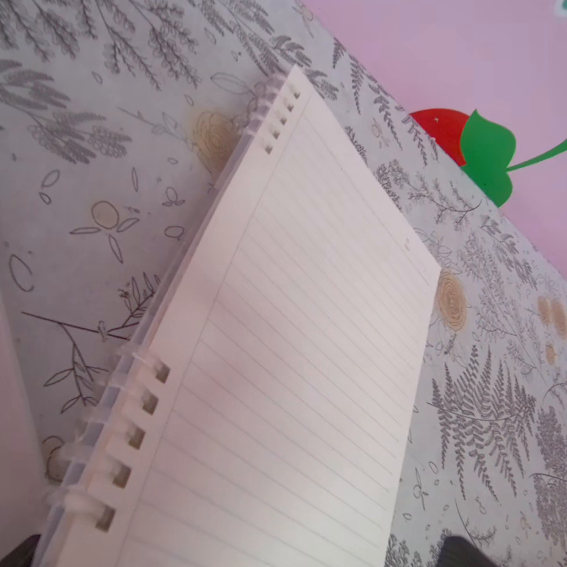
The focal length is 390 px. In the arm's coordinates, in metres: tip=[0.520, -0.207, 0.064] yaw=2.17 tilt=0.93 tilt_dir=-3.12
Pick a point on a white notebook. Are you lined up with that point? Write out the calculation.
White notebook: pixel (217, 529)
Going straight down, the gripper lands at: (200, 528)
Error right in the image ≈ 0.007 m
Error up in the image ≈ -0.001 m
Image right, in the arm's axes = (cos(yaw), sin(yaw)) = (cos(2.17), sin(2.17)) = (-0.564, 0.826)
Image up, in the arm's axes = (-sin(yaw), cos(yaw)) = (-0.826, -0.564)
Move = error right × image right + error up × image up = 0.007 × (-0.564, 0.826) + (-0.001) × (-0.826, -0.564) = (-0.003, 0.006) m
Target = tip + move = (0.520, -0.207) + (-0.003, 0.006) = (0.517, -0.201) m
Distance to move = √((-0.003)² + 0.006²) = 0.007 m
Lined up (within 0.02 m)? 0.007 < 0.02, so yes
